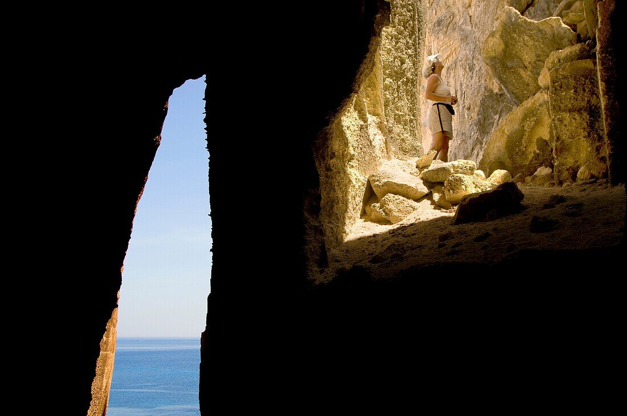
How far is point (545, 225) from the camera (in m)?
3.012
